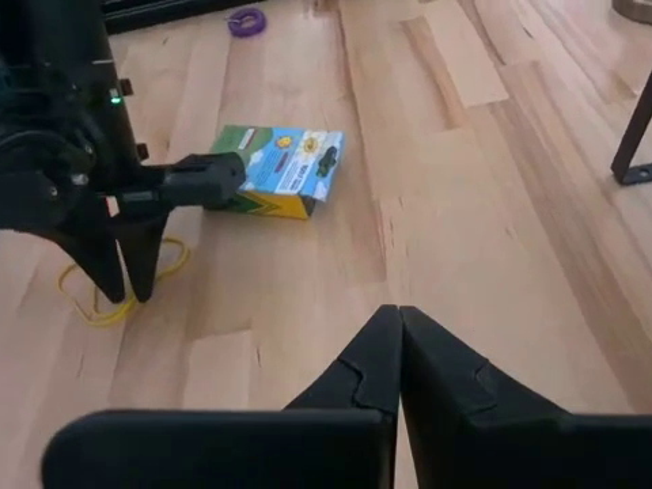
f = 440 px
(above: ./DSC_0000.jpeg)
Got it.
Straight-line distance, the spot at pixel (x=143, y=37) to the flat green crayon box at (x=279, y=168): 39.2 cm.
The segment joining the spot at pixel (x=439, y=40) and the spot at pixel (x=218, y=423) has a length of 49.5 cm.
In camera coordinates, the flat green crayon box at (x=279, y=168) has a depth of 34.4 cm.
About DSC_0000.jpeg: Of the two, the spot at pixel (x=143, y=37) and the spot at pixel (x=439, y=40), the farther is the spot at pixel (x=143, y=37).
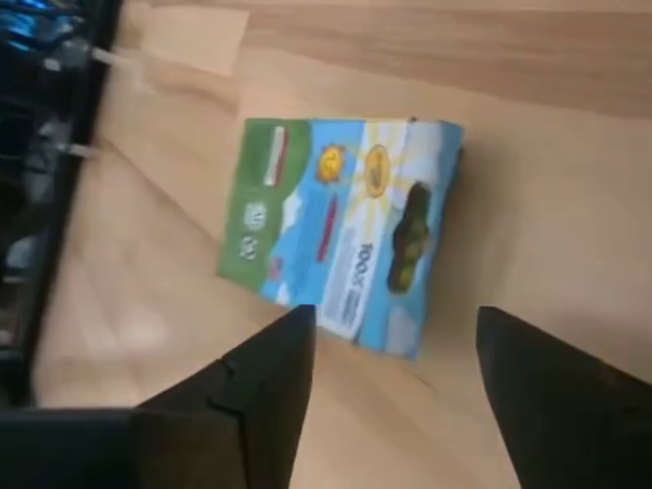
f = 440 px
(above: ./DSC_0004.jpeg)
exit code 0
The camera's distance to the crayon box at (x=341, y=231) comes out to 14.8 cm.
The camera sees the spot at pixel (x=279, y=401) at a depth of 7.6 cm.
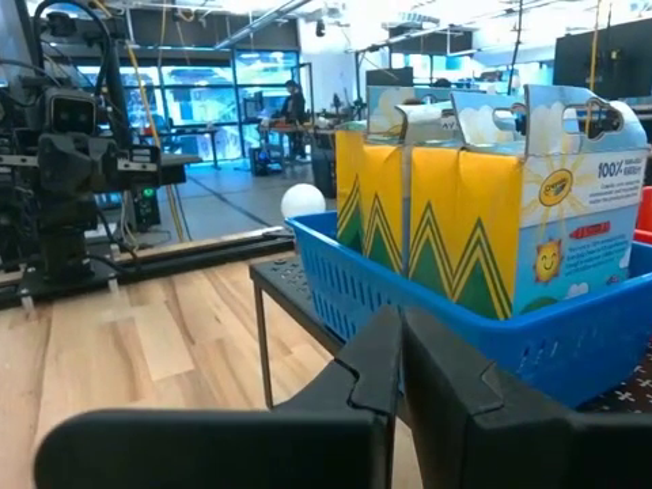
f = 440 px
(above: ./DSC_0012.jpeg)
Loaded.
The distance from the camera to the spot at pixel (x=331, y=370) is 7.1 cm.
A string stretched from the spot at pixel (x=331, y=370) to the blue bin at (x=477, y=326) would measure 5.9 cm.
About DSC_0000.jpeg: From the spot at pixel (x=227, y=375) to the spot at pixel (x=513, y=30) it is 42.5 cm.
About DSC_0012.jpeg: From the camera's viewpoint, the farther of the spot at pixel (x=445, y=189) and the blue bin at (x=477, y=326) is the spot at pixel (x=445, y=189).
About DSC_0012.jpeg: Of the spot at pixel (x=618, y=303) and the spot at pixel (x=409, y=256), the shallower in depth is the spot at pixel (x=618, y=303).
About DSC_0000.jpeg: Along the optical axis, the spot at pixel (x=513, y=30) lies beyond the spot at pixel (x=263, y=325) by 14.6 cm.
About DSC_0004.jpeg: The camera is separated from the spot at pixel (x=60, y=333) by 51.7 cm.
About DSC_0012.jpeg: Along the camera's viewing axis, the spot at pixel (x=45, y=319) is 60.3 cm out.
